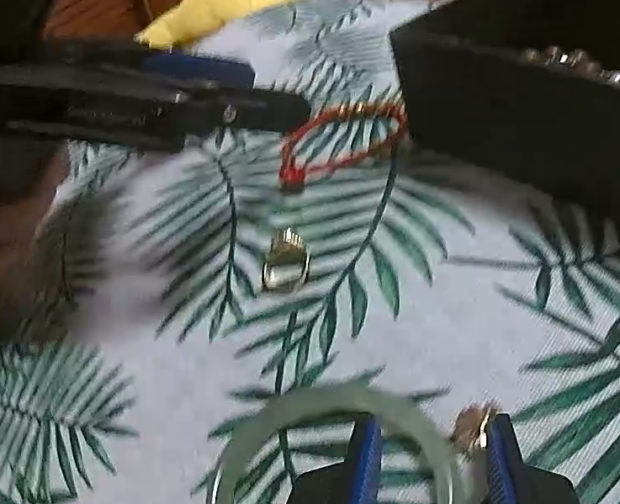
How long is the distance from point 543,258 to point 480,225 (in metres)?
0.028

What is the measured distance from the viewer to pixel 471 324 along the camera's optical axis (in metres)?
0.154

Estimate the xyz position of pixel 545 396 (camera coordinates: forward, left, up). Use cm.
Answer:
(12.9, -6.4, -4.0)

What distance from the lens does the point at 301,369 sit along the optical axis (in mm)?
163

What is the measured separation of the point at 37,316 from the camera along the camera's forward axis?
0.233m

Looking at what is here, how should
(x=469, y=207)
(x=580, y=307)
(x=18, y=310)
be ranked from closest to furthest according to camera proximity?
1. (x=580, y=307)
2. (x=469, y=207)
3. (x=18, y=310)

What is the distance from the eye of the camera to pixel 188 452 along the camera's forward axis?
0.154 metres

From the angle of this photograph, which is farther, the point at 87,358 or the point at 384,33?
the point at 384,33

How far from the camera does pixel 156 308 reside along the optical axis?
20.6cm

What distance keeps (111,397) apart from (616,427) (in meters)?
0.171

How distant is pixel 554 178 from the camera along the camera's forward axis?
0.571 ft

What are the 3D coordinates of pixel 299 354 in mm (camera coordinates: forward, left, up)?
(168, 4, -33)

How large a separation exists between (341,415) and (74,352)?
126mm

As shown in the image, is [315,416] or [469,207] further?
[469,207]

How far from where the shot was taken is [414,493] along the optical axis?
123 mm

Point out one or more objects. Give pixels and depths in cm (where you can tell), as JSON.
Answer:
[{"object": "black box", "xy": [571, 132], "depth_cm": 15.5}, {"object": "red cord bracelet", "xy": [344, 140]}, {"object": "gold ring", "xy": [287, 260]}]

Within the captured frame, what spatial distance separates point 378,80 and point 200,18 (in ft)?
1.687

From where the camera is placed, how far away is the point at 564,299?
0.149 m
